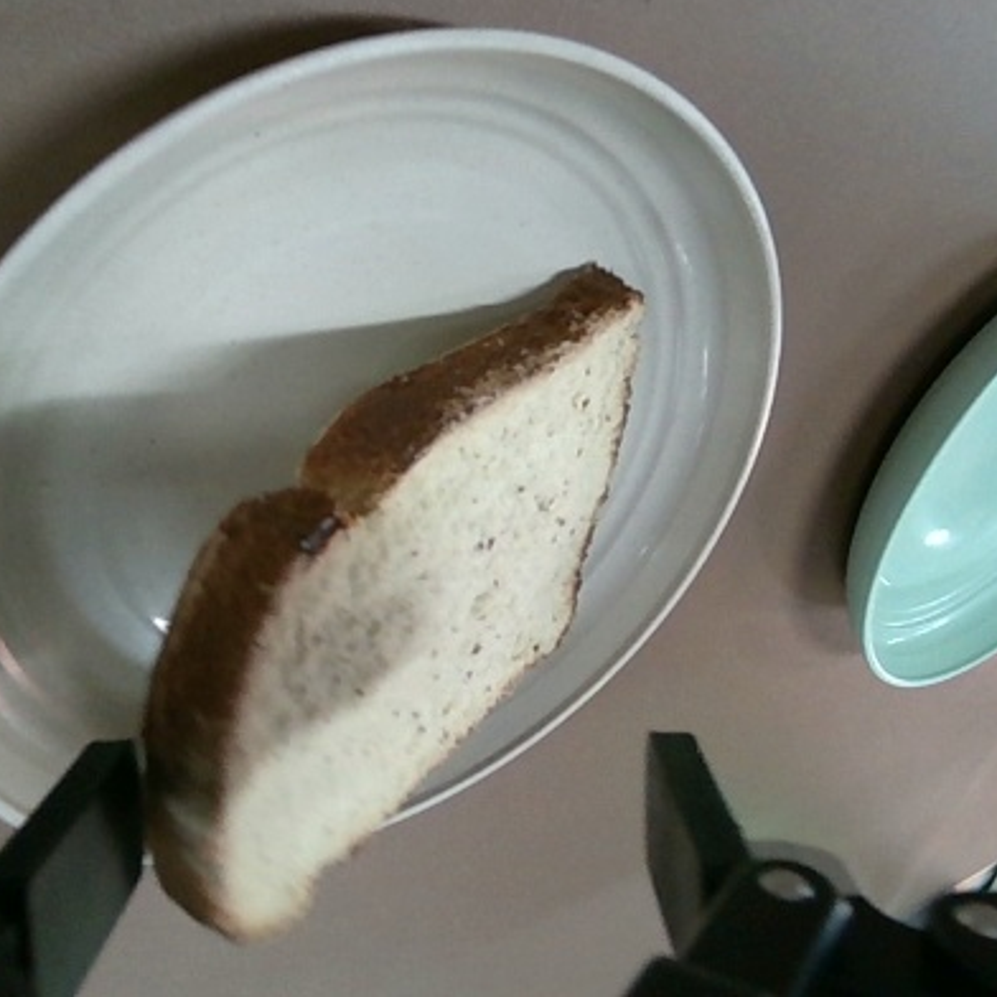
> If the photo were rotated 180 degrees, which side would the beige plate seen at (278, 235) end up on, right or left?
right
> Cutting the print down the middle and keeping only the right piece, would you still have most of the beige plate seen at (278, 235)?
no
